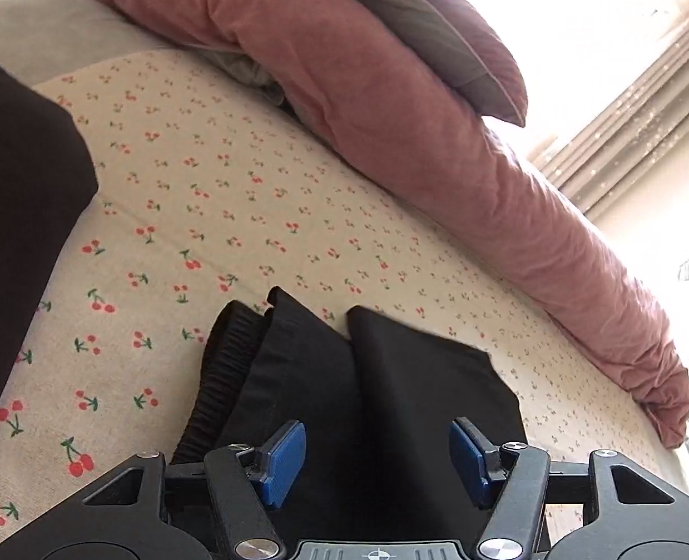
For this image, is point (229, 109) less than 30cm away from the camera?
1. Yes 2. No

2. No

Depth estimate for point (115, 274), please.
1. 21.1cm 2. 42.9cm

1. 21.1cm

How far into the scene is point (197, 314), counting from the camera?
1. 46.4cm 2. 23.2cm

2. 23.2cm

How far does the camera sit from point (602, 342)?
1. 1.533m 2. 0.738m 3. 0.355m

2. 0.738m

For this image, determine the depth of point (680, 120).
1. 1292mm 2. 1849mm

2. 1849mm

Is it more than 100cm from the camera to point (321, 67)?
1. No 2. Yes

1. No

